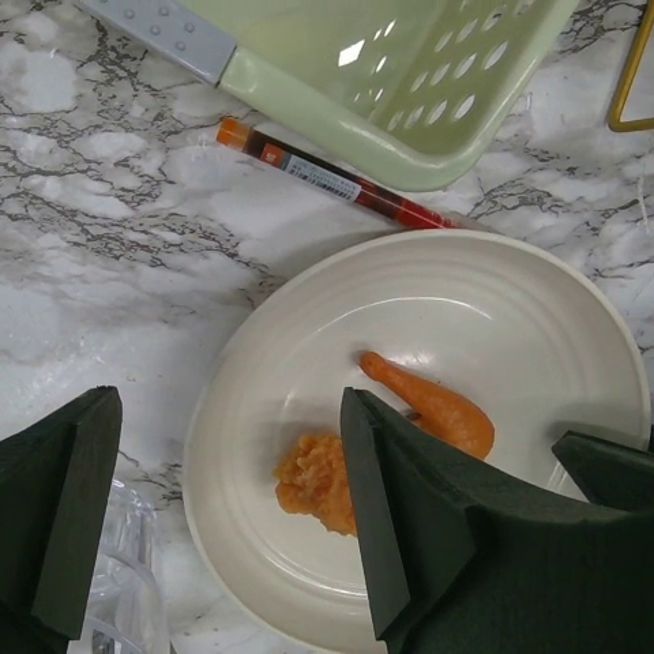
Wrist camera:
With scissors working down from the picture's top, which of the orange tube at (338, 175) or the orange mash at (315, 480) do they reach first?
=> the orange tube
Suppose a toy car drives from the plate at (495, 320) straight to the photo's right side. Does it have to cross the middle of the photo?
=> no
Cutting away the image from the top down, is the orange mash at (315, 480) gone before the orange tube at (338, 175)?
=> no
